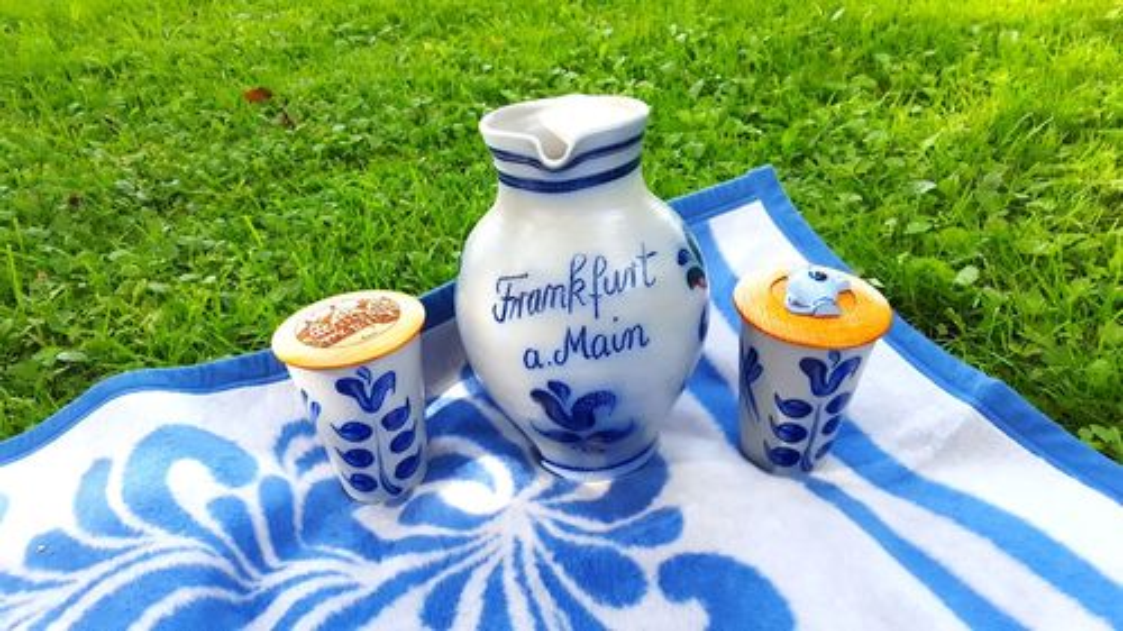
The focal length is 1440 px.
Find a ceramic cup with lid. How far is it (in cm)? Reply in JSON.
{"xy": [362, 387], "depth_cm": 87.7}
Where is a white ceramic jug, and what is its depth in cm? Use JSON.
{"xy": [578, 288], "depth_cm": 83.7}
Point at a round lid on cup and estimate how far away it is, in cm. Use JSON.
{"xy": [814, 306], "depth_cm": 88.0}
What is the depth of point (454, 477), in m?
0.966
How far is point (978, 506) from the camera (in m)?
0.903
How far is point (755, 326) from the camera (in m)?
0.887
